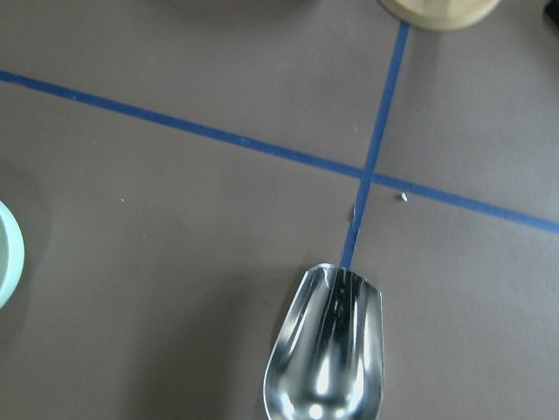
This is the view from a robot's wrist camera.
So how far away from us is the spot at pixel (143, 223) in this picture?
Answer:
Roughly 374 mm
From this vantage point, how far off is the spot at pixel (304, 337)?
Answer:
Roughly 341 mm
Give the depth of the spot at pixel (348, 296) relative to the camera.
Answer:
Roughly 357 mm
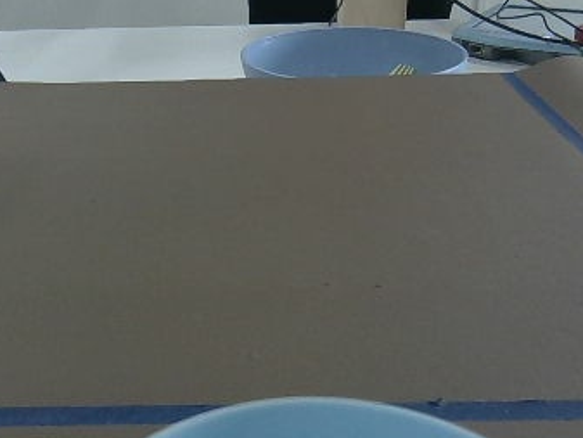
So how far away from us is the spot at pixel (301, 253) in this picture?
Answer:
Roughly 366 mm
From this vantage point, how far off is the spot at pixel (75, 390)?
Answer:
Roughly 273 mm
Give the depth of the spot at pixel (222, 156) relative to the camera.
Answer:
Roughly 476 mm
